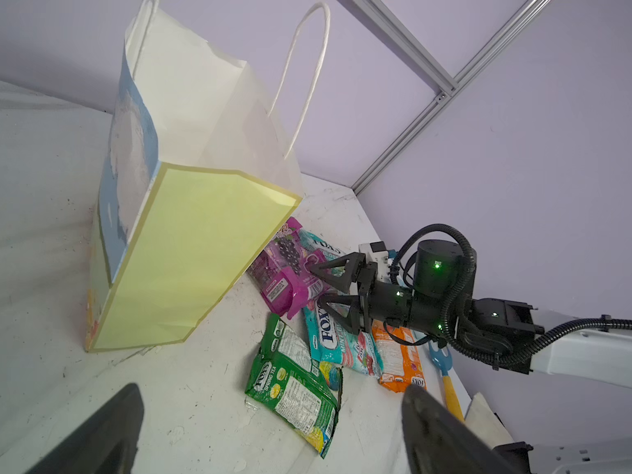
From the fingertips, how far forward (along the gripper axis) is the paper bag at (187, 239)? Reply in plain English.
12.1 centimeters forward.
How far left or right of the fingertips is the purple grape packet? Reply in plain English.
Just about 0.4 centimeters to the right.
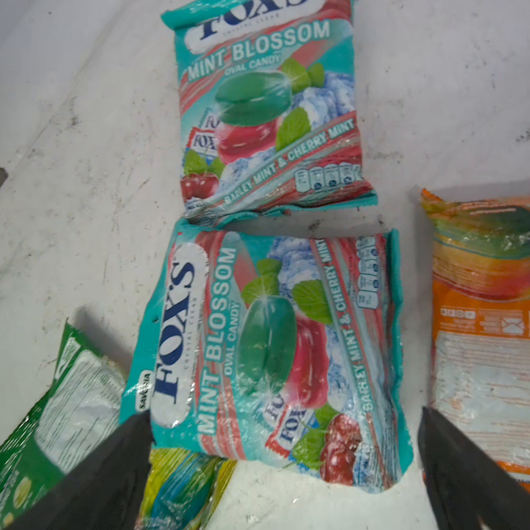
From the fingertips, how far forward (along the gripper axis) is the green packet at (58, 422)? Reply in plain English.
6.2 centimeters forward.
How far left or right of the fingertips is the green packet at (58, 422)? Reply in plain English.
Just about 14.2 centimeters to the left.
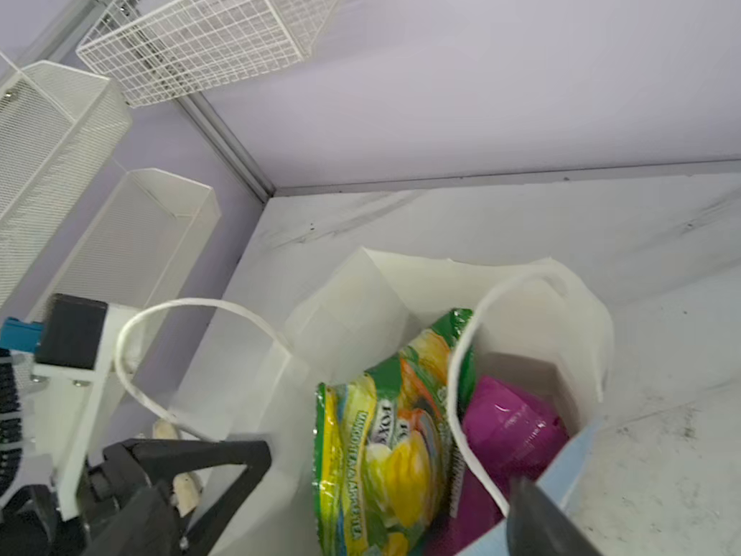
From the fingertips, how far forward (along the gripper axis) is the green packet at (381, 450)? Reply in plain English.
13.8 centimeters forward.
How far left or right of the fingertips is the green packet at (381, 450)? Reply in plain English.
Just about 2.8 centimeters to the right.
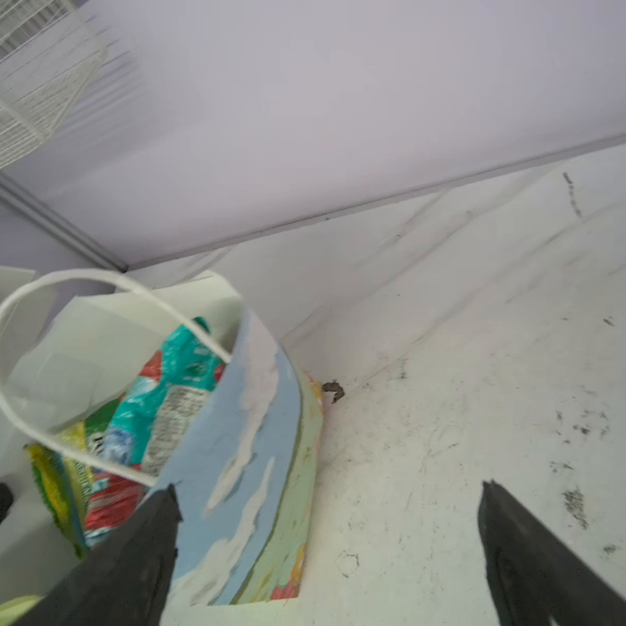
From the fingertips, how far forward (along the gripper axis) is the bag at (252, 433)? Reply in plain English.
10.9 centimeters forward.
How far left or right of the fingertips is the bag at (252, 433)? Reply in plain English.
Just about 4.9 centimeters to the left.
